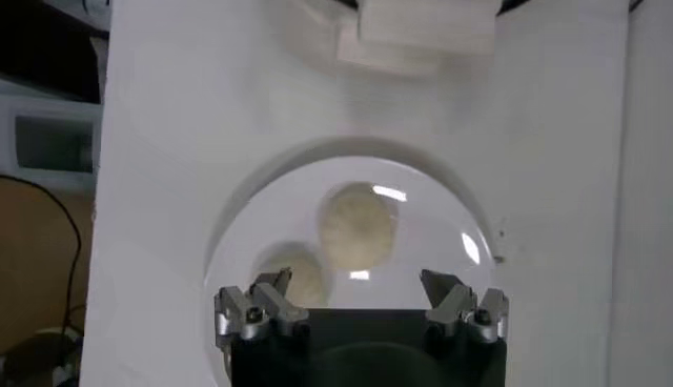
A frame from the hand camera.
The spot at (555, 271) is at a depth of 39 centimetres.
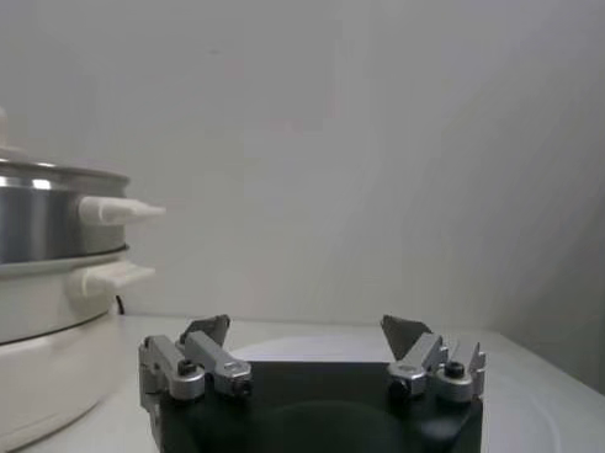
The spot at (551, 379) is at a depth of 48 centimetres.
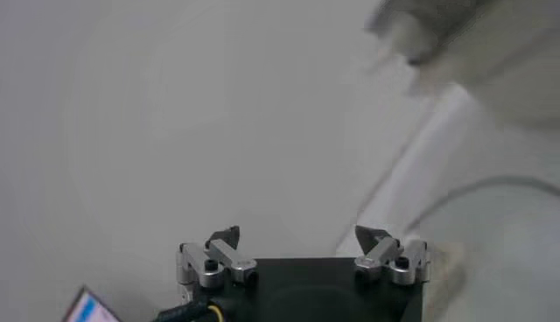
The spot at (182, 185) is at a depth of 69 centimetres.
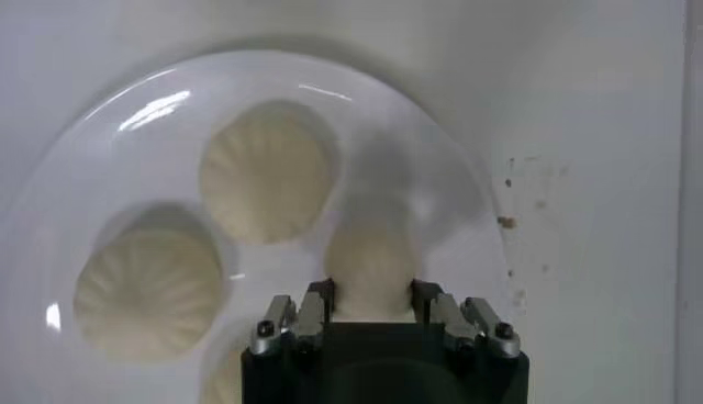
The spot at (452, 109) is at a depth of 27 centimetres.
